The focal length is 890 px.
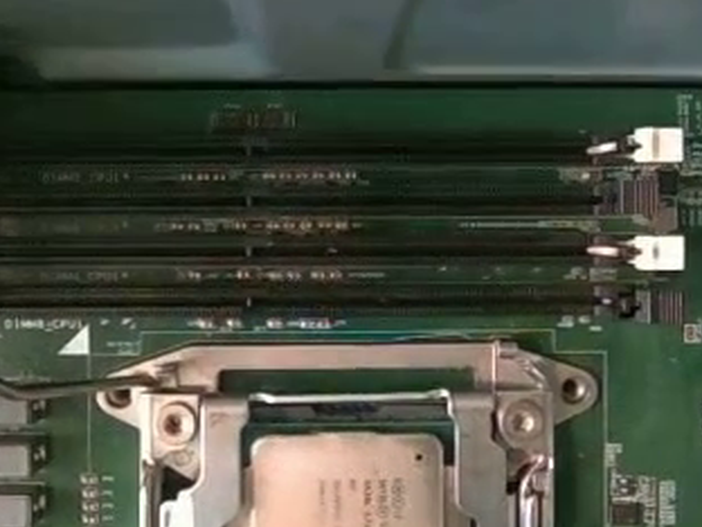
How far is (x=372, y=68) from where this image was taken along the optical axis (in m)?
0.17

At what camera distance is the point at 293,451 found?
0.18 m

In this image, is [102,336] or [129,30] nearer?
[129,30]

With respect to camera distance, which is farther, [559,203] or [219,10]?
[559,203]

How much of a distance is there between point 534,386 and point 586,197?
0.131 ft

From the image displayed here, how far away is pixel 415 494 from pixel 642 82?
0.306ft

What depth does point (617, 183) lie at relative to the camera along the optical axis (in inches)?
6.98

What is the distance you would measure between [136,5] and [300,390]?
8.4 cm

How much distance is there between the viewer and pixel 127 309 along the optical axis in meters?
0.18

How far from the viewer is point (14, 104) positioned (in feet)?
0.60

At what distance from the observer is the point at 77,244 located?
0.18 metres

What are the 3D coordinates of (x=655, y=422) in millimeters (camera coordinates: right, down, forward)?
(64, 33, 189)

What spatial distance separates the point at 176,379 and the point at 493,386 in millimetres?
65

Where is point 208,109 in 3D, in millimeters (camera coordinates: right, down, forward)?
(-30, -32, 183)

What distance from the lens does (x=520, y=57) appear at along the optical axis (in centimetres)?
16.4

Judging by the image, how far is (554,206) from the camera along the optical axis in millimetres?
182

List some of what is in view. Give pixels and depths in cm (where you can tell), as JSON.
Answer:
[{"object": "cpu cover", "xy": [320, 399], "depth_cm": 18.1}, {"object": "thin wire lever", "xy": [34, 390]}]
